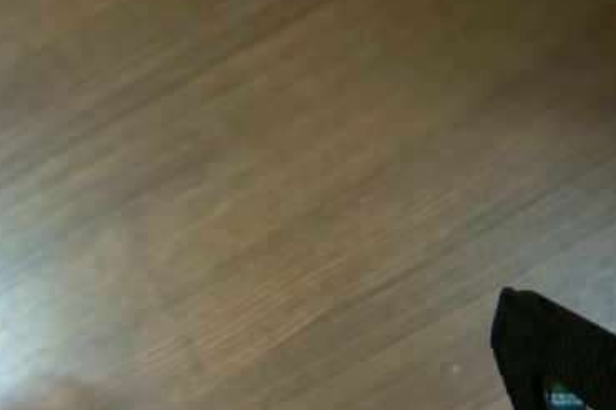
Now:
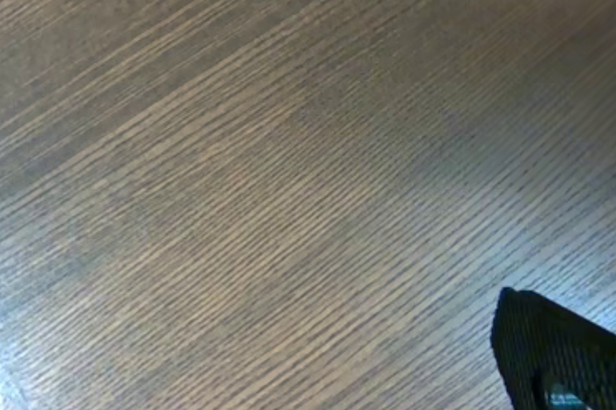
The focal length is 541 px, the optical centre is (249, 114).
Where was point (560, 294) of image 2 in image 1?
[584, 223]
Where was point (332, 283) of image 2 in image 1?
[392, 195]
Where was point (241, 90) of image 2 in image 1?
[329, 37]
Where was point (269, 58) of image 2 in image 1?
[353, 13]
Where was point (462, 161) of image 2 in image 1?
[508, 107]
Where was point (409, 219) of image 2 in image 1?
[459, 151]
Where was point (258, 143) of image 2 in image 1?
[339, 80]
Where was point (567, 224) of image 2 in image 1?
[595, 167]
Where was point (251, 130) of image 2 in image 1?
[335, 69]
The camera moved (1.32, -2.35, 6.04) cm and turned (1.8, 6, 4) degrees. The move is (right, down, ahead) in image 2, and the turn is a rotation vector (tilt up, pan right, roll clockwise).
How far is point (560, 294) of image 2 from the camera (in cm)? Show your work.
In image 1: (584, 223)
Lens distortion: small
With the camera's turn undone = (584, 223) rotated by (-1.8, -6, -4) degrees = (519, 213)
Disparity in y = 213 − 294 = -81 px
Pixels from centre = 213 − 114 = 99 px
Depth = (focal length × move down − pixels from centre × move ahead) / disparity = (541 × (-2.35) − 99 × 6.04) / (-81) = (-1271.35 − 597.96) / (-81) = -1869.31 / (-81) = 23.1 cm
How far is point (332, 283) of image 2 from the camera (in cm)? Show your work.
In image 1: (392, 195)
Lens distortion: small
With the camera's turn undone = (392, 195) rotated by (-1.8, -6, -4) degrees = (339, 202)
Disparity in y = 202 − 283 = -81 px
Pixels from centre = 202 − 114 = 88 px
Depth = (focal length × move down − pixels from centre × move ahead) / disparity = (541 × (-2.35) − 88 × 6.04) / (-81) = (-1271.35 − 531.52) / (-81) = -1802.87 / (-81) = 22.3 cm
